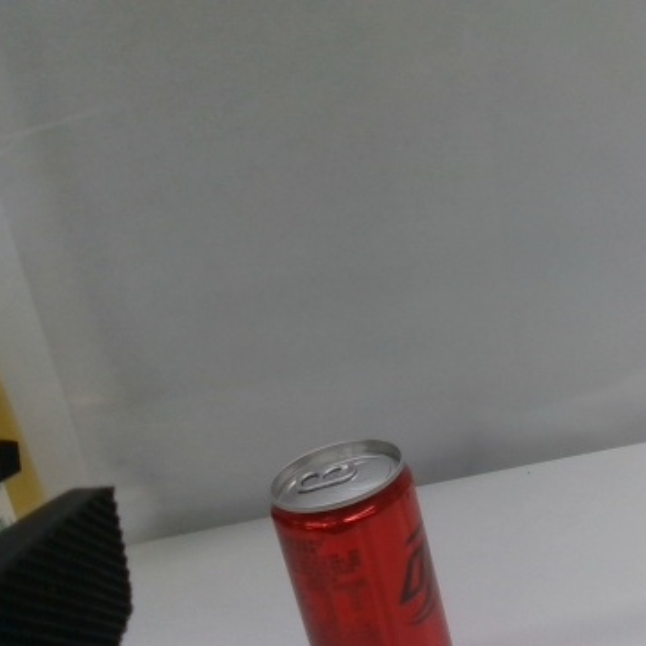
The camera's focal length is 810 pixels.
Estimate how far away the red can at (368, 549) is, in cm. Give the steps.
Physical size ≈ 5.3 cm
Edges: (287, 569), (424, 537)
Apparent size = √((424 - 287)² + (569 - 537)²) = 141 px
Depth = focal length × physical size / apparent size = 810 × 5.3 / 141 = 30.4 cm
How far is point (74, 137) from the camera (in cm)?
55.0
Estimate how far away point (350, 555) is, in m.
0.295
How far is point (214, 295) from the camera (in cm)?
58.6
